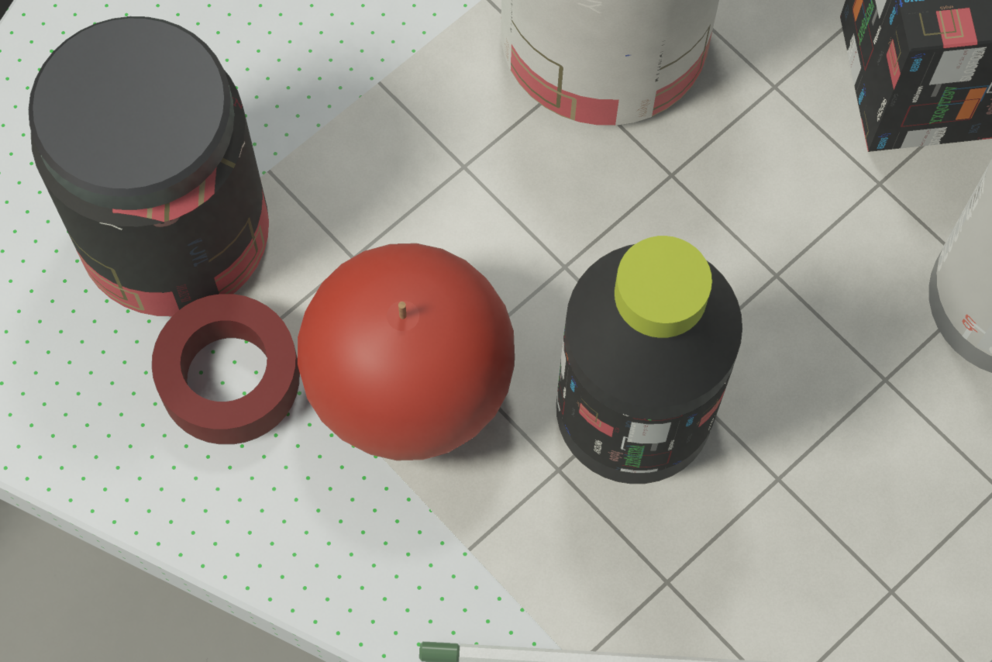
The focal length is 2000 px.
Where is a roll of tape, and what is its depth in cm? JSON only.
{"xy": [211, 328], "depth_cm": 75.0}
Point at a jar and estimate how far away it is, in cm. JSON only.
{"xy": [149, 163], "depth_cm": 66.7}
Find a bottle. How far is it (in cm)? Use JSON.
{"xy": [645, 360], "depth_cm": 64.9}
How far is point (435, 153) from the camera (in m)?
0.79
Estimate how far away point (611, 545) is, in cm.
73.6
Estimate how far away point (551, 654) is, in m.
0.71
